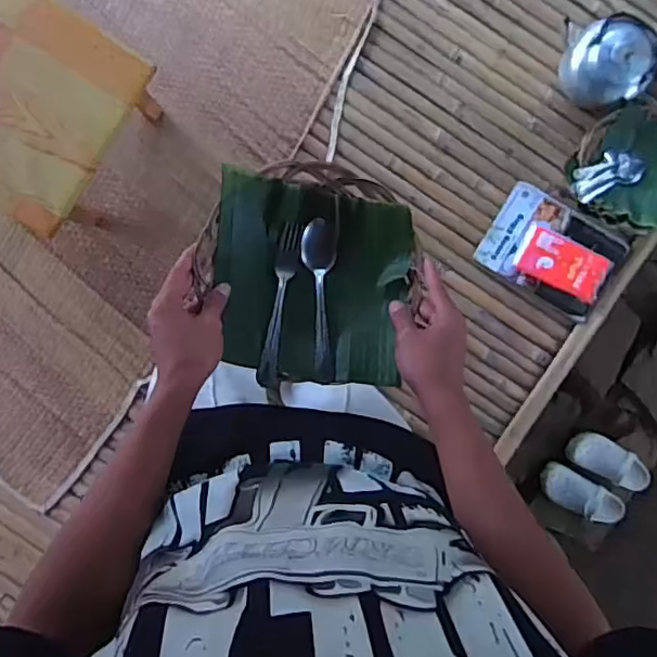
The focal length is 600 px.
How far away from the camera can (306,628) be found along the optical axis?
0.975 feet

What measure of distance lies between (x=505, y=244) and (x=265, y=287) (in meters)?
0.977

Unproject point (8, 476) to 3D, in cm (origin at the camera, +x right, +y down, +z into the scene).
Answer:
(-81.5, 37.6, 149.0)

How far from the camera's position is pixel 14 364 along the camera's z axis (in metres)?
1.481

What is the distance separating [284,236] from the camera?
2.201 feet

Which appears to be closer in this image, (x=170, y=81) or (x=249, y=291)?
(x=249, y=291)

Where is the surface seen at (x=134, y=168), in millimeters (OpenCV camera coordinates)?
(-480, -397, 1447)

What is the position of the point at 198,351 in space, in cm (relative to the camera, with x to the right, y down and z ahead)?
(-12.3, 2.2, 56.4)

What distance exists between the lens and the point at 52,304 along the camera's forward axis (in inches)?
57.31

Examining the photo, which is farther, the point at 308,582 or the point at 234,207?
the point at 234,207

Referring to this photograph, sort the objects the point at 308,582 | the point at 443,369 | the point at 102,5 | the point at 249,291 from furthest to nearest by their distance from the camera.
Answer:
the point at 102,5 → the point at 249,291 → the point at 443,369 → the point at 308,582

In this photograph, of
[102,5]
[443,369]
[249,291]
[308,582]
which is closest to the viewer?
[308,582]

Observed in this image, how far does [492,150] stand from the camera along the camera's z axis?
150.6 cm

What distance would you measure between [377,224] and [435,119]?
0.916 meters

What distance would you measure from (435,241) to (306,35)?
0.586m

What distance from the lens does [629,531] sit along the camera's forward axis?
2.272 metres

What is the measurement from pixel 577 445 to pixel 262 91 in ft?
4.442

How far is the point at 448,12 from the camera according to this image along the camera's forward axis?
145.5cm

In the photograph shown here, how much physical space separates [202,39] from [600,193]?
3.272ft

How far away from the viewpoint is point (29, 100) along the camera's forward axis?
43.14 inches

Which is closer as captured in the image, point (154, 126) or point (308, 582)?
point (308, 582)

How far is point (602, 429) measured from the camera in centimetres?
189.7

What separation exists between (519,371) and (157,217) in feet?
3.234
